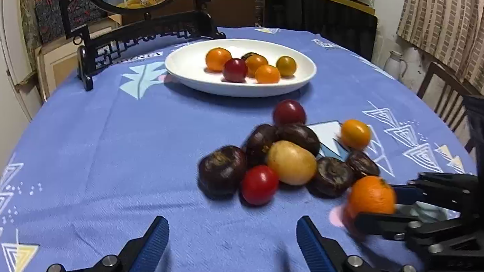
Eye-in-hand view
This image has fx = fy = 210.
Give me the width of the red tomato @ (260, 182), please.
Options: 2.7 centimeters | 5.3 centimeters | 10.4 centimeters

2.7 centimeters

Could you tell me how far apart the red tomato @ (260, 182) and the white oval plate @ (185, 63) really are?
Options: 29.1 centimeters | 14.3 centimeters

29.1 centimeters

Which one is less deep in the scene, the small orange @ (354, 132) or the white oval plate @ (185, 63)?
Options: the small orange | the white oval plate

the small orange

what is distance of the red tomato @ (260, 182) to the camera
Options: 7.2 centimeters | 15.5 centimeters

15.5 centimeters

